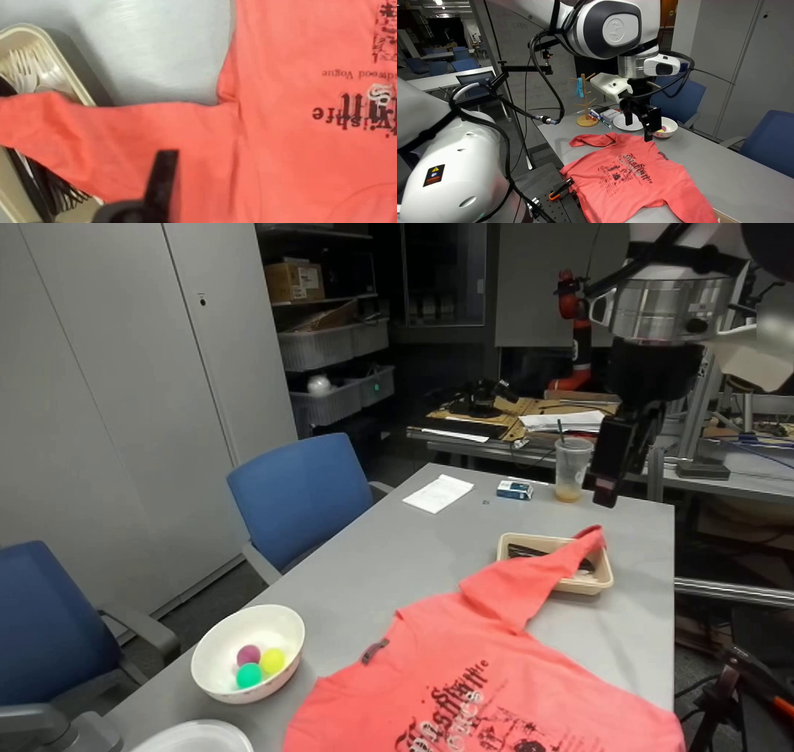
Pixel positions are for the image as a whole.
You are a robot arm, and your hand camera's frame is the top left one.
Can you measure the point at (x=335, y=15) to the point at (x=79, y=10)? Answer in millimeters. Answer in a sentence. They're about 250 millimeters apart.
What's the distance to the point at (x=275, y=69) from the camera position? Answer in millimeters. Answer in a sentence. Its depth is about 516 millimeters.
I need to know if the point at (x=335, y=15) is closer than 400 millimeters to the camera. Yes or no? no
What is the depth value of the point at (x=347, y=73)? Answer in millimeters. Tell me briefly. 513 millimeters or so.
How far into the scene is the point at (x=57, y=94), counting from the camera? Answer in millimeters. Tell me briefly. Depth: 484 millimeters.
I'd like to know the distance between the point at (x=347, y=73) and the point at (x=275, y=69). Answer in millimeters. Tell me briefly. Approximately 73 millimeters.
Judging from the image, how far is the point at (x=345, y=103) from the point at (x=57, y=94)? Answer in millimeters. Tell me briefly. approx 284 millimeters
